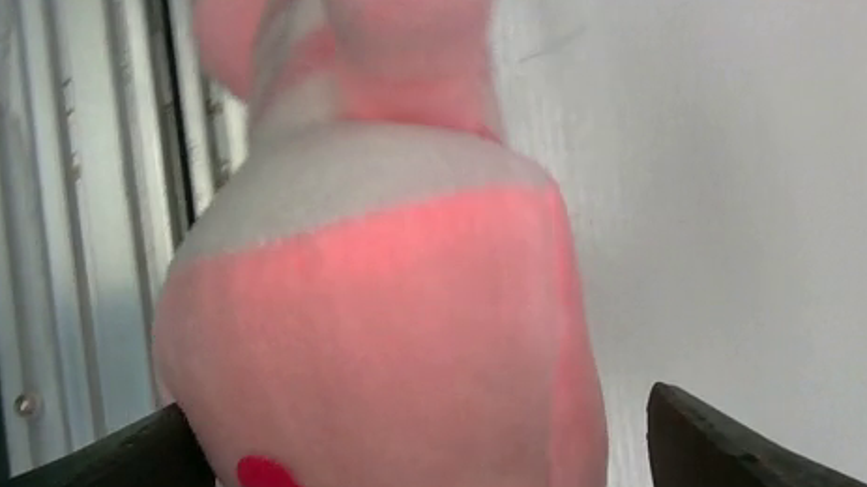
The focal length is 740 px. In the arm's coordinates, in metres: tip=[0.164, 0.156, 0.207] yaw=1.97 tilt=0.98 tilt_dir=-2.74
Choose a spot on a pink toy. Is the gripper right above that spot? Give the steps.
Pink toy: at (373, 353)
Going straight down, the gripper lands at: (432, 406)
Gap right in the image ≈ -0.007 m
Gap up in the image ≈ 0.008 m
Image right, in the arm's axes = (cos(yaw), sin(yaw)) = (cos(1.97), sin(1.97)) = (-0.389, 0.921)
Image up, in the arm's axes = (-sin(yaw), cos(yaw)) = (-0.921, -0.389)
Move = gap right * image right + gap up * image up = -0.007 * (-0.389, 0.921) + 0.008 * (-0.921, -0.389) = (-0.005, -0.010) m
Target = tip + move = (0.164, 0.156) + (-0.005, -0.010) = (0.159, 0.146) m
Distance to move = sqrt((-0.005)^2 + (-0.010)^2) = 0.011 m
Lined up (within 0.02 m)? 0.011 < 0.02, so yes
